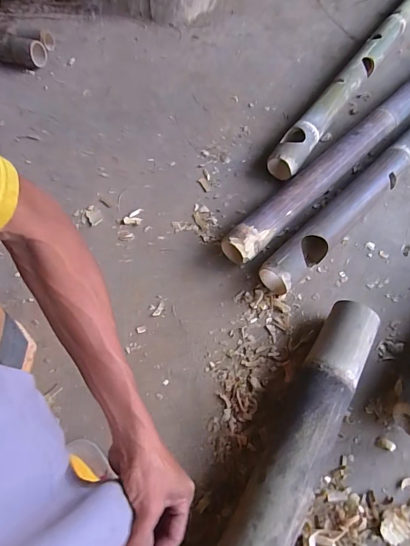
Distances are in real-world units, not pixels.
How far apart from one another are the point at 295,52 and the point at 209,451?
0.957 meters

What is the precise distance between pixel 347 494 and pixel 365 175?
501mm

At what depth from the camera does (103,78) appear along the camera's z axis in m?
0.902

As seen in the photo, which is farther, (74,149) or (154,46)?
(154,46)

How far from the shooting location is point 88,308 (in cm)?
33.4

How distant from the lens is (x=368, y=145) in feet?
2.217

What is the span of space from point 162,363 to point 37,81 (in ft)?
2.491

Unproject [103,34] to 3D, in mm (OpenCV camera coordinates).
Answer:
(-274, -653, 985)

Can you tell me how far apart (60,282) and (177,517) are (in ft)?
0.826

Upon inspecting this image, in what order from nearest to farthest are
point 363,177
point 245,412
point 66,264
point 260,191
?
point 66,264 < point 245,412 < point 363,177 < point 260,191

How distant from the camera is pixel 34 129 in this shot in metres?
0.777

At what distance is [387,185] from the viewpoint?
24.37 inches

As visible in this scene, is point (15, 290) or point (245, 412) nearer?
point (245, 412)

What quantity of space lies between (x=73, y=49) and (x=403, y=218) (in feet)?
3.024

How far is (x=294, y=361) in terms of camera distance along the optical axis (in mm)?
530

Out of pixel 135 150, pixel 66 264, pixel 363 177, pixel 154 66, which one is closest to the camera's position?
pixel 66 264

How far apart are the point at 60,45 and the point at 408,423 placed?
1.152 metres

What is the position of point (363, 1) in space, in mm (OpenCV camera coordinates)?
(464, -791, 992)

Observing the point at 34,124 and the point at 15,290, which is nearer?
the point at 15,290

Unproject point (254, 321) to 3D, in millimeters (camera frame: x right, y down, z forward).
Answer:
(80, 76, 569)

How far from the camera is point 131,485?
333 mm

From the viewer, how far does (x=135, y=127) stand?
31.17 inches

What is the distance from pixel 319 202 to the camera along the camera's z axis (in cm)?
66.1
